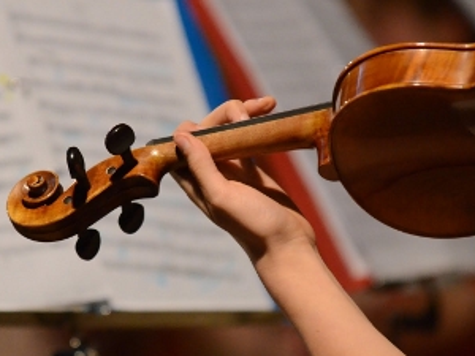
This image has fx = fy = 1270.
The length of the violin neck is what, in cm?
11.9 cm
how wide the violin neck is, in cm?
2.4 cm
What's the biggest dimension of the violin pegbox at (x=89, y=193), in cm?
11.2 cm
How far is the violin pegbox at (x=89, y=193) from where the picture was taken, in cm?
81.7 cm
